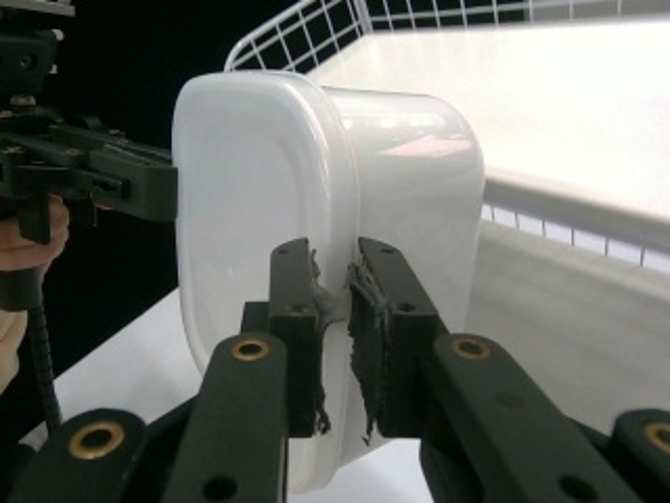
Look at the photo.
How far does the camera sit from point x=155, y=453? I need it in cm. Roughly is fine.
About 6 centimetres.
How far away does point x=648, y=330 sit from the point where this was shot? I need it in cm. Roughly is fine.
About 33 centimetres.
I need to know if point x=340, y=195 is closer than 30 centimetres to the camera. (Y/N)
Y.
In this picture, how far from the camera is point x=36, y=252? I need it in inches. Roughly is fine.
About 10 inches.
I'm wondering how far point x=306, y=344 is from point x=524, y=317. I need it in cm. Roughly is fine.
About 33 centimetres.
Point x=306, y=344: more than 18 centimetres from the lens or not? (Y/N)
N.
